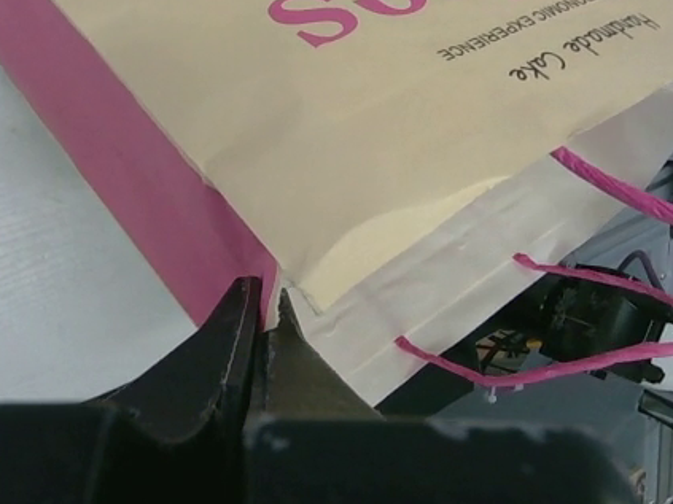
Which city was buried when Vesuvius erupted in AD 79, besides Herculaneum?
Pompeii was buried in that eruption.
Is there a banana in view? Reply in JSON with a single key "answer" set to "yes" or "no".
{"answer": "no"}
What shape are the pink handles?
They're long, thin and cord-like, with a slight curve.
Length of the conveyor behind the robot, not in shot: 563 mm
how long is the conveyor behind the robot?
The conveyor is 563 mm long.
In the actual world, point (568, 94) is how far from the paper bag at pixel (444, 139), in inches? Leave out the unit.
1.4
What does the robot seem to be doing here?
It seems to be handling a paper bag, with the gripper at the bag's edge.
